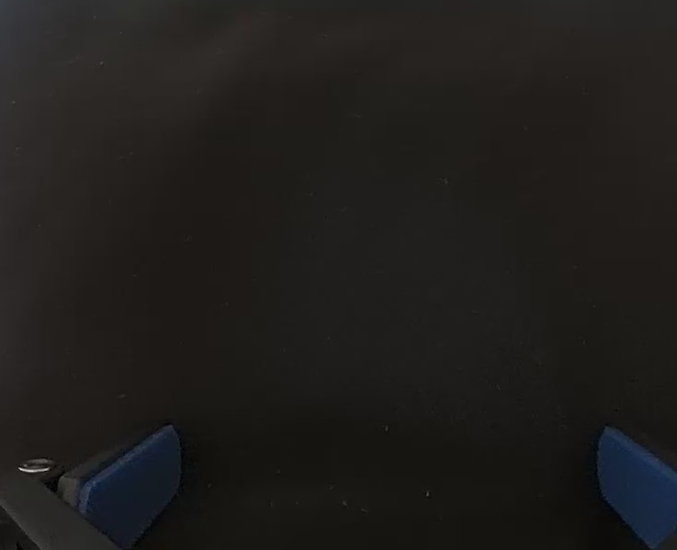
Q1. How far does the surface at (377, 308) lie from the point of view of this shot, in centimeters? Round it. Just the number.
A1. 15

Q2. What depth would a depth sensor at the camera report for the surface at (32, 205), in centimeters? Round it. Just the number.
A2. 17

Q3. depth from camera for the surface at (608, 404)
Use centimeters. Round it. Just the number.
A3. 14

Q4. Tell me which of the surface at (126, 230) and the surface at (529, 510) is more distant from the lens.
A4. surface at (126, 230)

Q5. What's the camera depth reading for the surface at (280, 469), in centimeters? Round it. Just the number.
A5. 13

